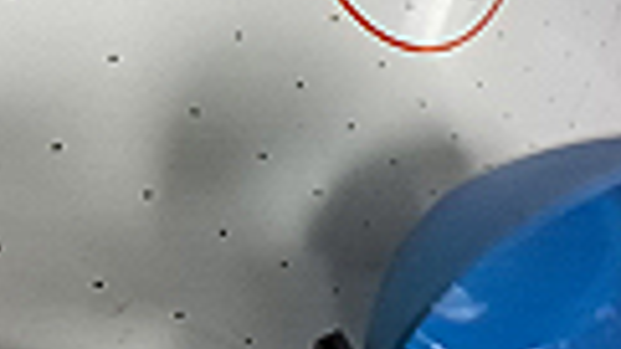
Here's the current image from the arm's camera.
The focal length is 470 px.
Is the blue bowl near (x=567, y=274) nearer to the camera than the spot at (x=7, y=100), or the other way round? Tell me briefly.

The spot at (x=7, y=100) is the nearer one.

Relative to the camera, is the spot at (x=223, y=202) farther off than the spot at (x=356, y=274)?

no

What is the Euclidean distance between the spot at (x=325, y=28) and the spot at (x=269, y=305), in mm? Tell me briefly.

87 mm or so.

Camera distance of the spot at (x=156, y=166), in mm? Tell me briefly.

Estimated at 119 mm.

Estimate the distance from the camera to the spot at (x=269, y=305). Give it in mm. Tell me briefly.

146 mm or so.

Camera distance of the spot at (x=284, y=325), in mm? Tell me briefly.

150 mm.

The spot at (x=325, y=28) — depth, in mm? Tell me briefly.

Depth: 141 mm.

